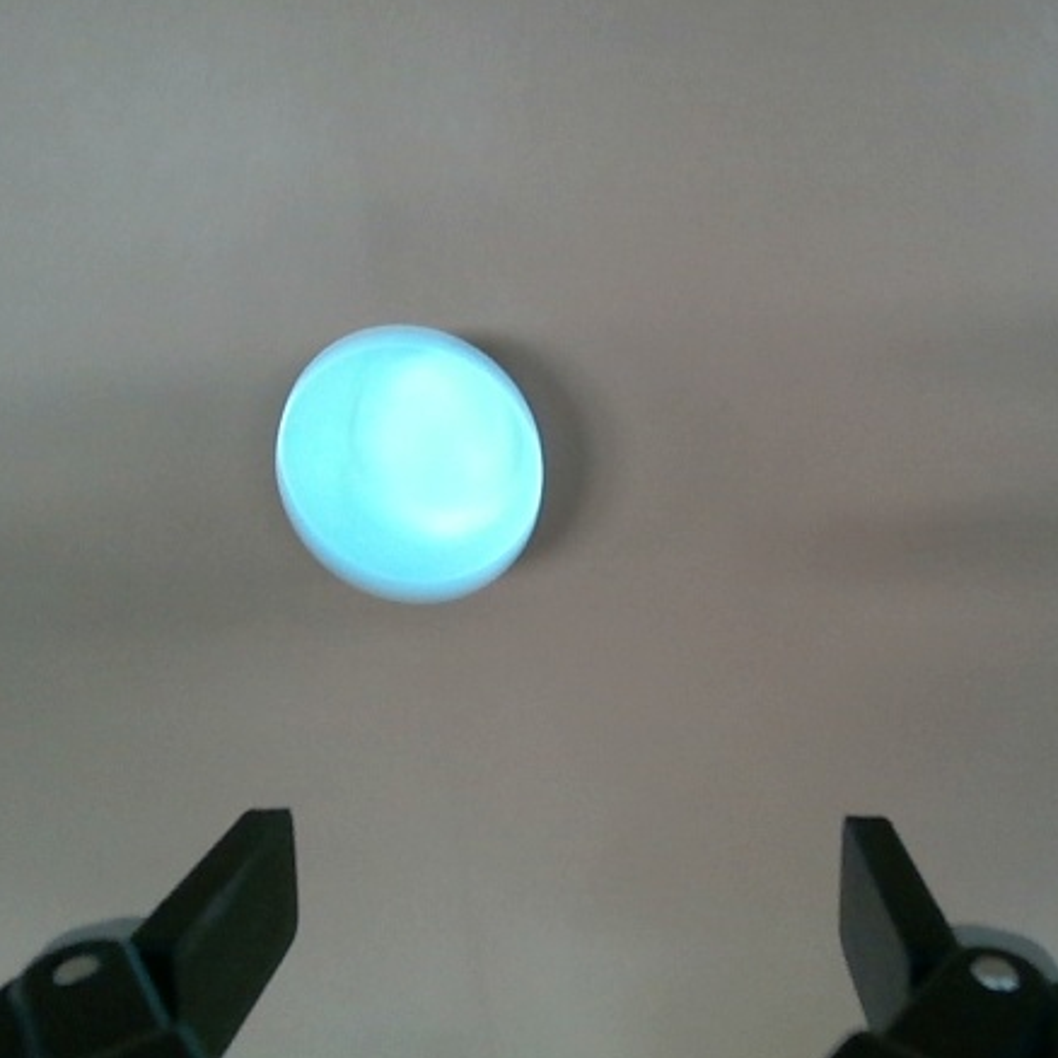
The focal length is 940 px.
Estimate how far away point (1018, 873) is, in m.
0.507
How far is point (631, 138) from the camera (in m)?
0.404
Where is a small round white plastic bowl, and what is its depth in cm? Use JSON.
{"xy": [409, 443], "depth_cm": 45.0}
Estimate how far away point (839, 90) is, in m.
0.393
